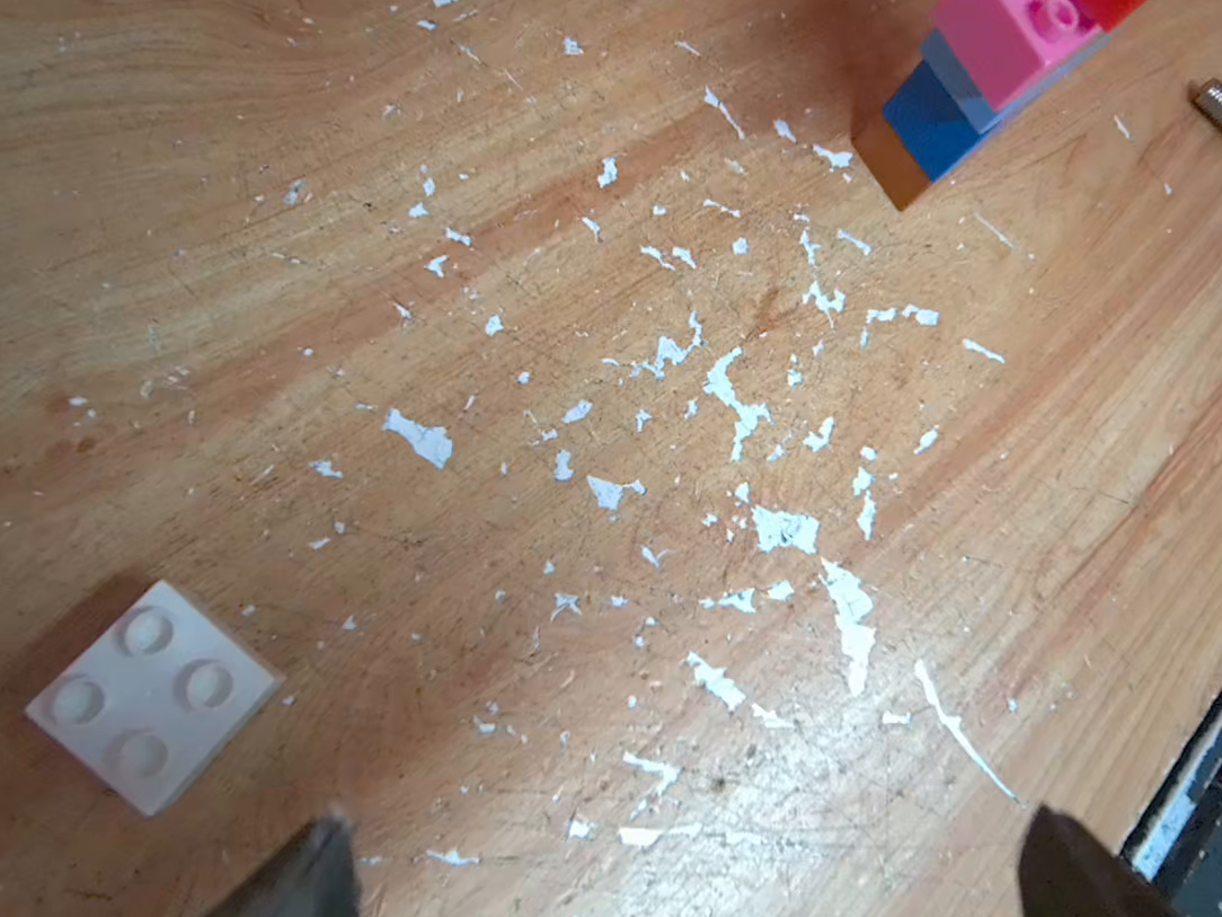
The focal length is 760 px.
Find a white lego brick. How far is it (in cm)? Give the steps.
Location: (167, 686)
Edge pixels: (94, 644), (216, 753)
Size in the image = √((216 - 94)² + (753 - 644)²) = 164 px
Real size ≈ 3.3 cm
Depth = focal length × real size / size in the image = 760 × 3.3 / 164 = 15.3 cm
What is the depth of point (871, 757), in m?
0.229
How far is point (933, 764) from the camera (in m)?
0.235
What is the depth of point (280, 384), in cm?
20.0
